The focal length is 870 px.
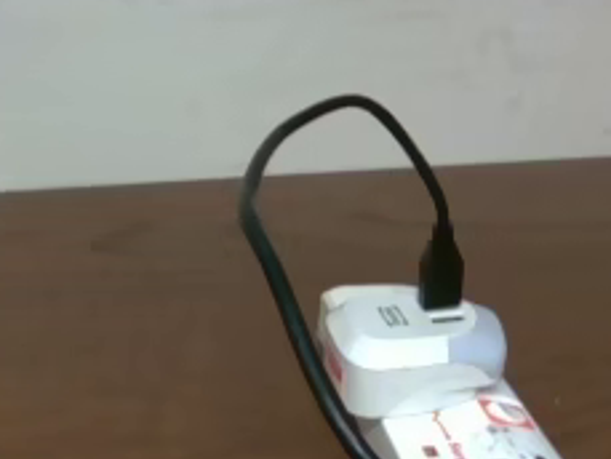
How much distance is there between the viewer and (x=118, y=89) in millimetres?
581

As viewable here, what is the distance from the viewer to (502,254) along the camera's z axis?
0.540 metres

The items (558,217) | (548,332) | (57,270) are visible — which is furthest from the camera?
(558,217)

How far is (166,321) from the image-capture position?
45.1cm

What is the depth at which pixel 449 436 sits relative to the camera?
0.341 meters

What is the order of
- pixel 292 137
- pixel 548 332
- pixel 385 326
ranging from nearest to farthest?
1. pixel 385 326
2. pixel 548 332
3. pixel 292 137

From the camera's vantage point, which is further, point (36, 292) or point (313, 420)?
point (36, 292)

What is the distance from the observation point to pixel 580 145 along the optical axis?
0.685 m

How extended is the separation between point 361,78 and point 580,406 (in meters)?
0.295

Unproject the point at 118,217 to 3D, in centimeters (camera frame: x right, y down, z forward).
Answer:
(-12.4, -0.8, 56.3)

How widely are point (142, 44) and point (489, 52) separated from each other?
0.240 metres

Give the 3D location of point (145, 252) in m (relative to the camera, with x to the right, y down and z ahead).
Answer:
(-0.098, 0.014, 0.522)

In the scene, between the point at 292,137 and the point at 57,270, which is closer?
the point at 57,270

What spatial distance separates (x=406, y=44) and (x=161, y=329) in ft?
0.933

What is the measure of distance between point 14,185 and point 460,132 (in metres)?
0.321

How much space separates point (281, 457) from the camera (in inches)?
14.16

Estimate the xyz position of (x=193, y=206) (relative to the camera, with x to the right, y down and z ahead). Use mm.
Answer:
(-76, -15, 581)

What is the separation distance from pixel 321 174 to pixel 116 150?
0.484 ft

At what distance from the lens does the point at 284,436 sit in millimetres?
372

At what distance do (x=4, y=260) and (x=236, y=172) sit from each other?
0.189 metres

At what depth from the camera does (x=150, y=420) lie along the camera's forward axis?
0.376m

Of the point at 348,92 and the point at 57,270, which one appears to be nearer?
the point at 57,270

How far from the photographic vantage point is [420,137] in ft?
2.132
